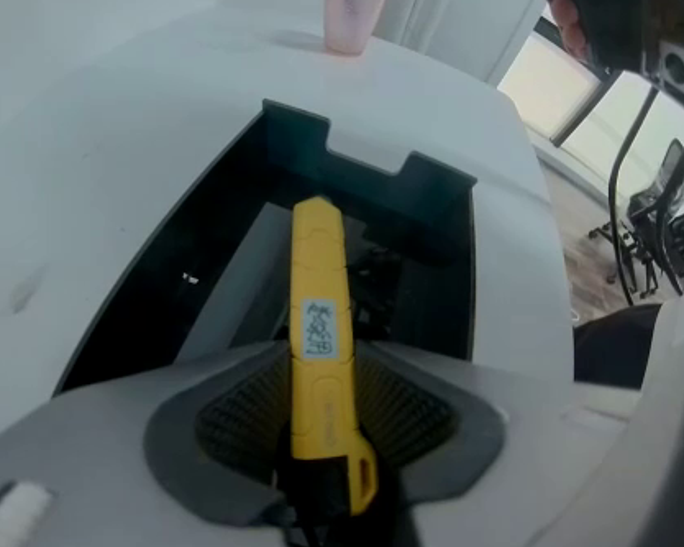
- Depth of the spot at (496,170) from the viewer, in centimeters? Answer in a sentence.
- The estimated depth of the spot at (496,170) from the camera is 21.6 cm.
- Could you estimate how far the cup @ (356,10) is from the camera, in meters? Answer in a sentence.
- From where the picture was taken, the cup @ (356,10) is about 0.192 m away.
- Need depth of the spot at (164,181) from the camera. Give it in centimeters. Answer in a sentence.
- The z-distance from the camera to the spot at (164,181) is 13.1 cm.
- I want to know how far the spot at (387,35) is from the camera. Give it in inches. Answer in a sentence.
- The distance from the camera to the spot at (387,35) is 38.1 in.
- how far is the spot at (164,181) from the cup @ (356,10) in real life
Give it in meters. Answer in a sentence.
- Measured in 3D, the distance from the cup @ (356,10) to the spot at (164,181) is 0.290 m.
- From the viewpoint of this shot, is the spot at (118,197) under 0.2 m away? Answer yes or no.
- yes
